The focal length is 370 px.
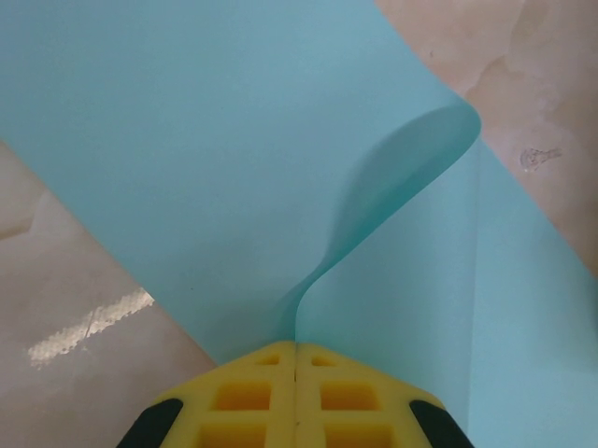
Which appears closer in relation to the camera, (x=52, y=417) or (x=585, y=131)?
(x=52, y=417)

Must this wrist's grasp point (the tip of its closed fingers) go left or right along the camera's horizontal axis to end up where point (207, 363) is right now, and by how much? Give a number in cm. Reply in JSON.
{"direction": "left", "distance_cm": 2.3}

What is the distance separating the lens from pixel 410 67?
102 mm

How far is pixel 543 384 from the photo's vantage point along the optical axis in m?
0.106

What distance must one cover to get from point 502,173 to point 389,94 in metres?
0.040

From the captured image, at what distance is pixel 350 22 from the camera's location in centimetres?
9.9

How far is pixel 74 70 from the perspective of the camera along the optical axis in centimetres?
8.9

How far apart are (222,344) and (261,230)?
0.102ft

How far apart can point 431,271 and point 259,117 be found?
6.2 cm

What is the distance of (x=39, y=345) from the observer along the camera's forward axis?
3.46 inches

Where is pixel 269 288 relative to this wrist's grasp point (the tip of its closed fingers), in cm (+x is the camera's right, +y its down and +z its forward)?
(-0.7, -1.8, 0.2)

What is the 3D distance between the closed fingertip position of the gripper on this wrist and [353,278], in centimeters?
2.6

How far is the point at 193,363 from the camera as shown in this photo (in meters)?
0.093

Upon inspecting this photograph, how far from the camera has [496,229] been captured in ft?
0.342

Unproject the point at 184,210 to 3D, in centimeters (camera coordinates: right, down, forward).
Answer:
(-2.7, -0.4, 9.3)

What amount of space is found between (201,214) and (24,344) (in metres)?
0.052

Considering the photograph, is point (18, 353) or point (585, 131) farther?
point (585, 131)

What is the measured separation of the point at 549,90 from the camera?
0.108m

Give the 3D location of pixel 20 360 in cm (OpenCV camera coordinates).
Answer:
(-6.5, 3.2, 8.7)

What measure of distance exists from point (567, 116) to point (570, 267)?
45 millimetres

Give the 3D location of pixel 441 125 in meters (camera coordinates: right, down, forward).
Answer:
(0.042, -0.029, 0.103)

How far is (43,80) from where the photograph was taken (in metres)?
0.088

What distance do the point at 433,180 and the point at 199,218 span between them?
0.064 metres
